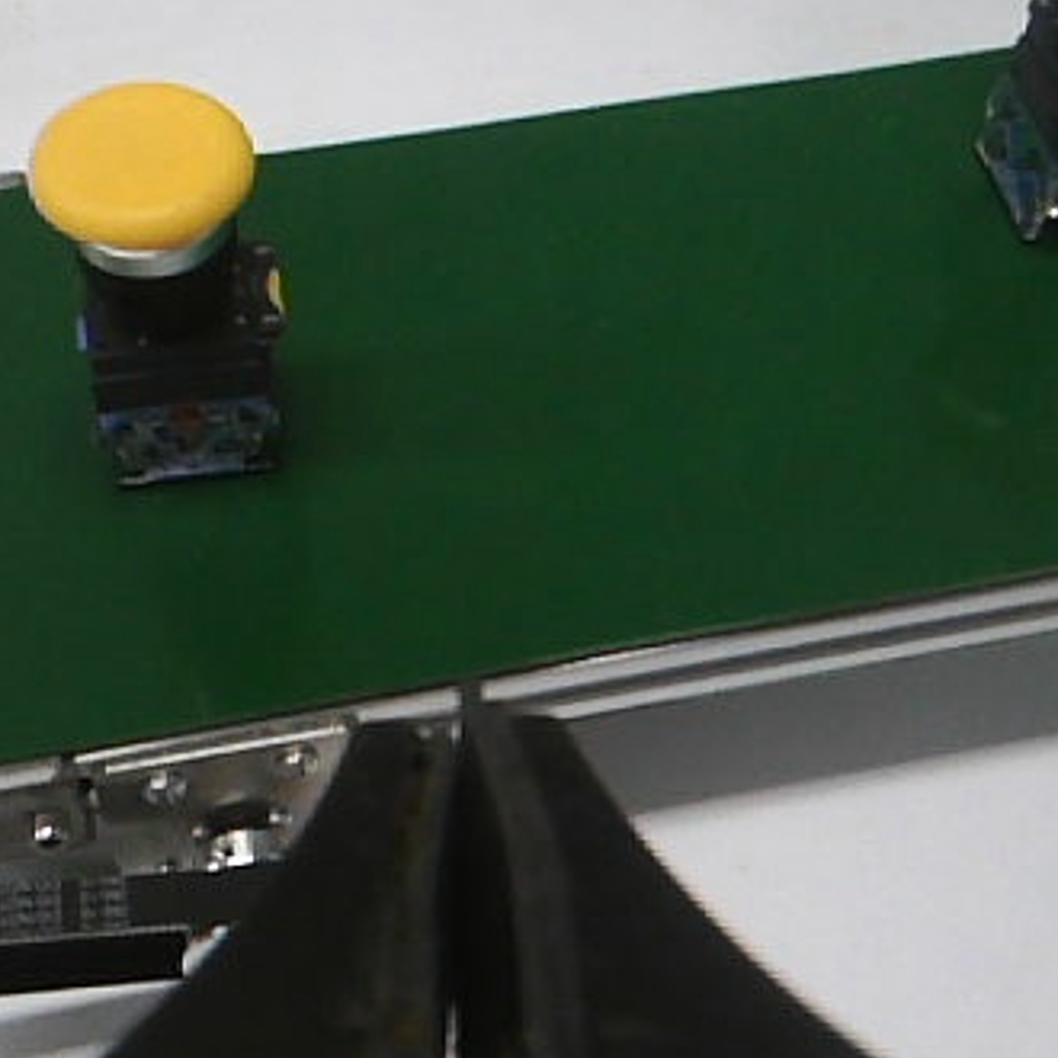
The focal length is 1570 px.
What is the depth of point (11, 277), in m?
0.352
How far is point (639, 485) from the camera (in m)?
0.318
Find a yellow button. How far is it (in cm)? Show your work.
Position in the image: (142, 165)
Edge pixels: (30, 166), (251, 166)
Span in the image = 251 - 30 = 221 px
True span ≈ 3.6 cm
Distance from the camera = focal length × true span / span in the image = 1570 × 3.6 / 221 = 25.6 cm
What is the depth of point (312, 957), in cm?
8.3
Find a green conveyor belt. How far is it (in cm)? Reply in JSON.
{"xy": [671, 370], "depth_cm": 33.6}
